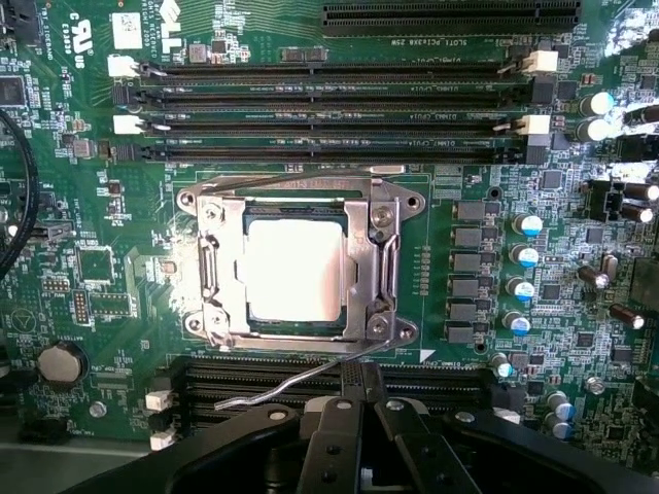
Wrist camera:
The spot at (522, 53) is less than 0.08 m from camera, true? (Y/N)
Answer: N
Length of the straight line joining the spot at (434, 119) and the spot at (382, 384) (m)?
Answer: 0.099 m
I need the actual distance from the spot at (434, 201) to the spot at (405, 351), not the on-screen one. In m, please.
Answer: 0.066 m
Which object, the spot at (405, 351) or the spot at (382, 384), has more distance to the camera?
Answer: The spot at (405, 351)
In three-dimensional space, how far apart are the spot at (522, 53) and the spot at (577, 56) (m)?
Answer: 0.020 m
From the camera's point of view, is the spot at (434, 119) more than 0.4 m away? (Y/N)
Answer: N
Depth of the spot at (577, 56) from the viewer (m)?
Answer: 0.148 m
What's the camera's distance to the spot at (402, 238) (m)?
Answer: 0.167 m
